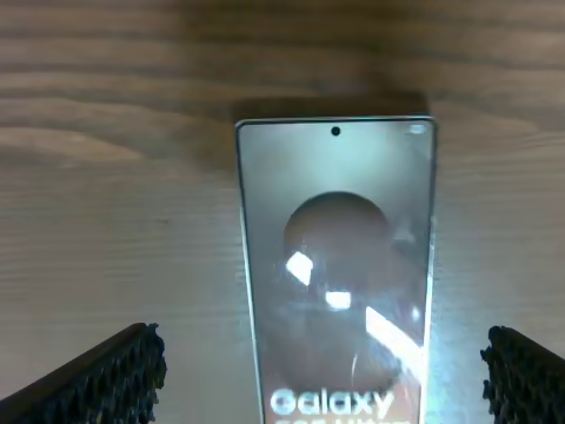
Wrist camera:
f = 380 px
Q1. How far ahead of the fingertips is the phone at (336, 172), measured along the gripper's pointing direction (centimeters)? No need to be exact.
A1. In the gripper's forward direction, the gap from the tips to the phone at (336, 172) measures 7 cm.

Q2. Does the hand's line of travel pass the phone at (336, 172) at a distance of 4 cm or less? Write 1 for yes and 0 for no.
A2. 1

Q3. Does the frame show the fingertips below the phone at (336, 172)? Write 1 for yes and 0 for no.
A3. 1.

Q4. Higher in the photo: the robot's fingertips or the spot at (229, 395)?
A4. In the photo, the robot's fingertips appear higher than the spot at (229, 395).

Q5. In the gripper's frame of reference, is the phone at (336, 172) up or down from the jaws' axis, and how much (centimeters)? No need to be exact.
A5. The up/down offset of the phone at (336, 172) from the tool axis, in the gripper frame, is 2 cm up.

